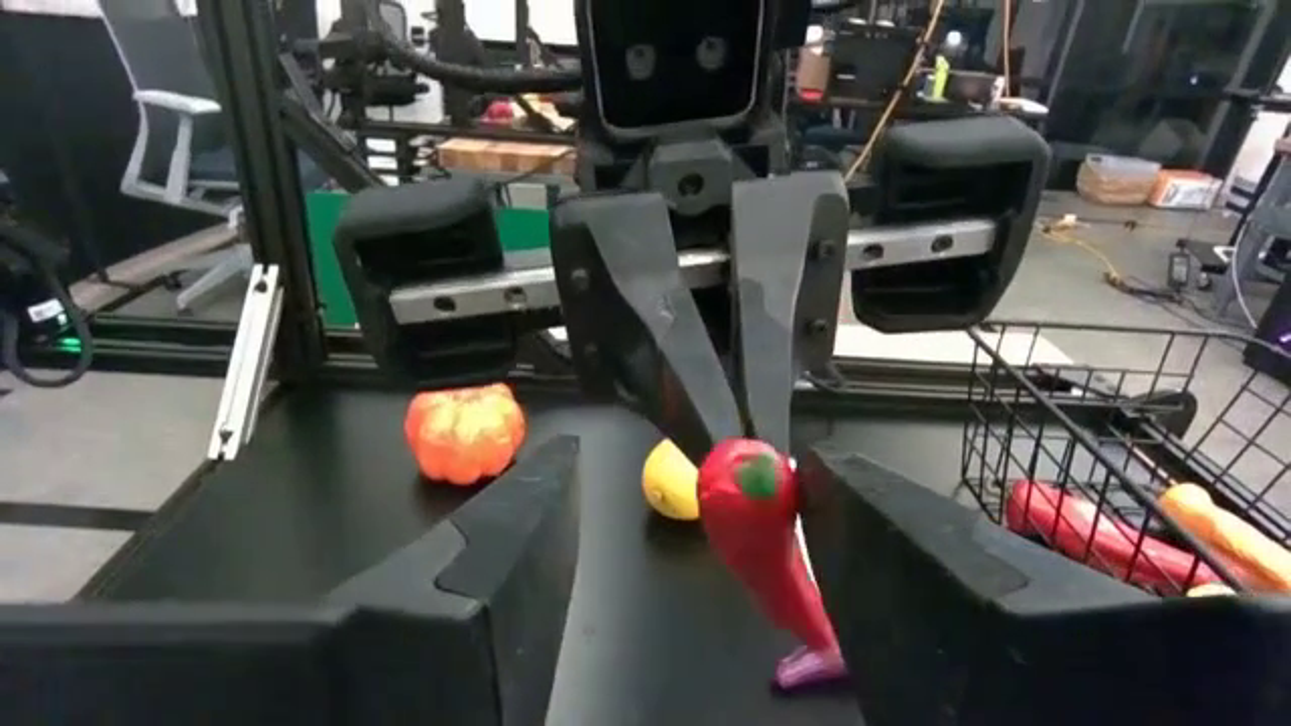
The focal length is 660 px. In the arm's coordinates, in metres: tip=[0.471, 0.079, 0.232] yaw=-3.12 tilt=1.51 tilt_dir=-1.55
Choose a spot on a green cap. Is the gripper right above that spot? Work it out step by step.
Green cap: at (749, 480)
Spot straight below the gripper: (706, 470)
Offset right in the image: about 0.005 m
Offset up in the image: about -0.009 m
Image right, in the arm's axes = (cos(yaw), sin(yaw)) = (cos(-3.12), sin(-3.12)) = (-1.000, -0.022)
Image up, in the arm's axes = (-sin(yaw), cos(yaw)) = (0.022, -1.000)
Move = offset right * image right + offset up * image up = 0.005 * (-1.000, -0.022) + (-0.009) * (0.022, -1.000) = (-0.005, 0.009) m
Target = tip + move = (0.471, 0.079) + (-0.005, 0.009) = (0.466, 0.088) m
Distance to move = sqrt((-0.005)^2 + 0.009^2) = 0.010 m
Lined up (within 0.02 m)? 0.010 < 0.02, so yes
